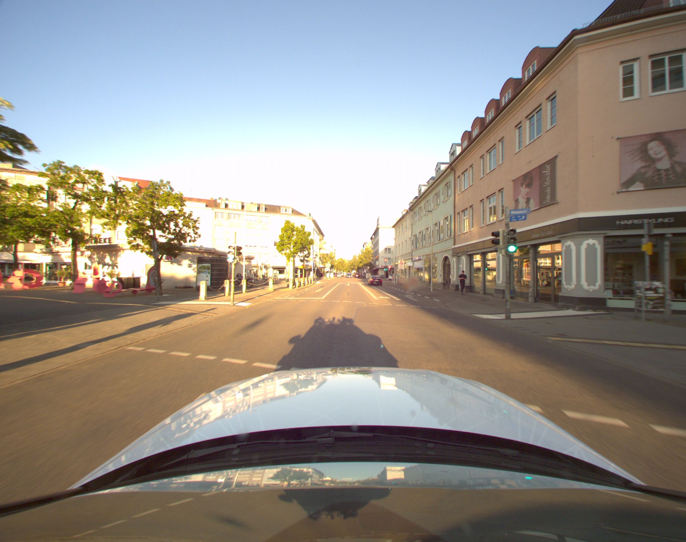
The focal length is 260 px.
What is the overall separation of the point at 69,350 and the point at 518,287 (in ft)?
59.8

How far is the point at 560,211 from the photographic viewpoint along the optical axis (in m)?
11.4

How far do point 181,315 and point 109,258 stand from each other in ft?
72.8

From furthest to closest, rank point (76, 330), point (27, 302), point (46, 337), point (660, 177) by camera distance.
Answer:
point (27, 302)
point (660, 177)
point (76, 330)
point (46, 337)

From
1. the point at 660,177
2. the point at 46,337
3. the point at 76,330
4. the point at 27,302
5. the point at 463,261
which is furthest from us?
the point at 463,261

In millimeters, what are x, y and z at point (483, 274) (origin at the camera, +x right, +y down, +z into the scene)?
(9708, 354, 18291)

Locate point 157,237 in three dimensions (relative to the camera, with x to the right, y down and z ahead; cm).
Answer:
(-1346, -223, 1813)

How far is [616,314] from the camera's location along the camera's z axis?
9.46m

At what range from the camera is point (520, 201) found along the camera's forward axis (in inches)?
552

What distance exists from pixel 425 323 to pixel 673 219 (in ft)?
33.7

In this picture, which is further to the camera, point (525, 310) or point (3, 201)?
point (525, 310)

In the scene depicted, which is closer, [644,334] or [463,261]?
[644,334]

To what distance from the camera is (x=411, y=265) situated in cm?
3753

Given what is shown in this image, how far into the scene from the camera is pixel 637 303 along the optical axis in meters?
8.55

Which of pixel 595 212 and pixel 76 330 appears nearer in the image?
pixel 76 330

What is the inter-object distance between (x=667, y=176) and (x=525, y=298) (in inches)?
308

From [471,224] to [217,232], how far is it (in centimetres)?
5772

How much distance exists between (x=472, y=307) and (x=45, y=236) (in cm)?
2908

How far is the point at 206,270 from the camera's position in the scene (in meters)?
20.1

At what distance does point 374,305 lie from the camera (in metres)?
12.1

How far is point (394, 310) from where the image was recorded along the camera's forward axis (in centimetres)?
1023

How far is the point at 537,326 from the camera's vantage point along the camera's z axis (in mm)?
7556

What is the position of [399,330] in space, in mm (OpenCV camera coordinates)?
(1376, 1609, 6831)
